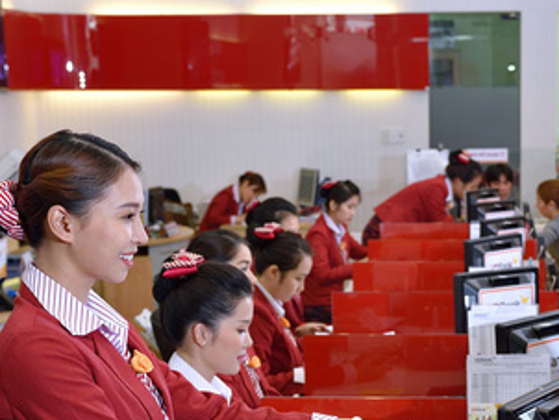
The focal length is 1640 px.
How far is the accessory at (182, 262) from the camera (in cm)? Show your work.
Edge pixels: (160, 275), (203, 258)
True span ≈ 9.1 cm
Span in pixels = √((203 − 160)² + (275 − 258)²) = 46 px
Distance = focal length × true span ÷ span in pixels = 1640 × 9.1 ÷ 46 = 324.4 cm
